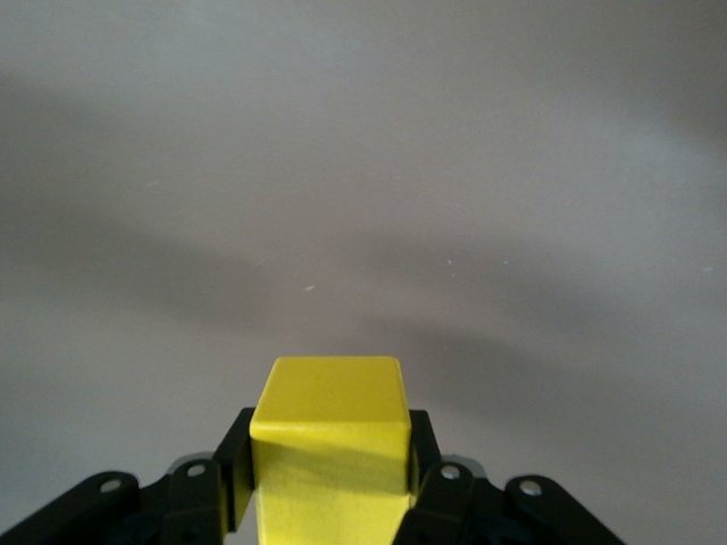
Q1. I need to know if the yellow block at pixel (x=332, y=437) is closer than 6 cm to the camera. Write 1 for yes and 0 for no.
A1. 0

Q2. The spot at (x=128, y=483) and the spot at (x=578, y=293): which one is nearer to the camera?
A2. the spot at (x=128, y=483)

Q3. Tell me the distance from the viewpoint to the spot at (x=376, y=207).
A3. approx. 30.3 cm

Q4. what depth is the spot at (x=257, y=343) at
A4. approx. 33.6 cm

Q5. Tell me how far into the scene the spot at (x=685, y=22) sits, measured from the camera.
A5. approx. 26.3 cm

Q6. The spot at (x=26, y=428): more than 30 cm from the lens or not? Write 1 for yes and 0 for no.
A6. 1

